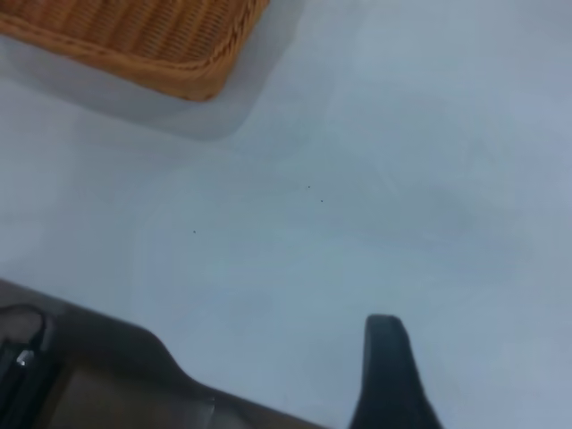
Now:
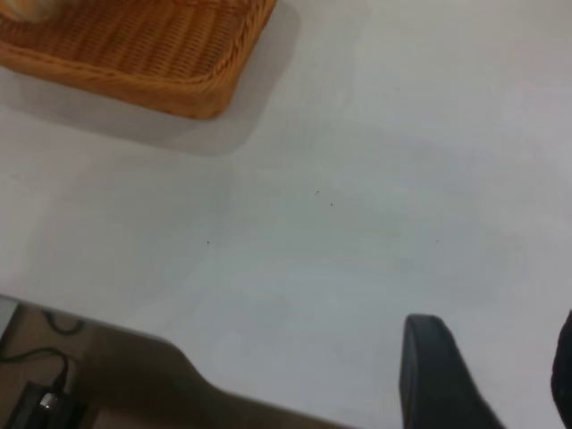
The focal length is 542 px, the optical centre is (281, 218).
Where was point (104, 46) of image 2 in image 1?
[96, 15]
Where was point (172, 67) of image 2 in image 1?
[166, 43]
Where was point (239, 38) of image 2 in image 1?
[239, 24]
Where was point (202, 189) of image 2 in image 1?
[191, 176]
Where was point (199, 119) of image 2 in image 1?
[192, 101]
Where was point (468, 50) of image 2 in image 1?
[472, 48]
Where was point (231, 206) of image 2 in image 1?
[219, 195]
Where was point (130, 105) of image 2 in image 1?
[120, 81]
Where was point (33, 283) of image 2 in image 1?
[13, 262]
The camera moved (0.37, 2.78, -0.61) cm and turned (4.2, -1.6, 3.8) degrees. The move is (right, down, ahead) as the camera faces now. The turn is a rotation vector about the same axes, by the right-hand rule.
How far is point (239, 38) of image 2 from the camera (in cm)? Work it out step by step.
Same point in image 1: (239, 24)
Lens distortion: small
With the camera's turn undone = (239, 24) rotated by (-4.2, 1.6, -3.8) degrees = (244, 71)
Disparity in y = 71 − 38 = 33 px
Pixels from centre = 71 − 218 = -147 px
Depth = (focal length × move down − pixels from centre × move ahead) / disparity = (542 × 2.78 − (-147) × (-0.61)) / 33 = (1506.76 − 89.67) / 33 = 1417.09 / 33 = 42.9 cm
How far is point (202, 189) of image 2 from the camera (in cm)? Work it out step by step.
Same point in image 1: (191, 176)
Lens distortion: small
With the camera's turn undone = (191, 176) rotated by (-4.2, 1.6, -3.8) degrees = (205, 221)
Disparity in y = 221 − 189 = 32 px
Pixels from centre = 221 − 218 = 3 px
Depth = (focal length × move down − pixels from centre × move ahead) / disparity = (542 × 2.78 − 3 × (-0.61)) / 32 = (1506.76 − (-1.83)) / 32 = 1508.59 / 32 = 47.1 cm
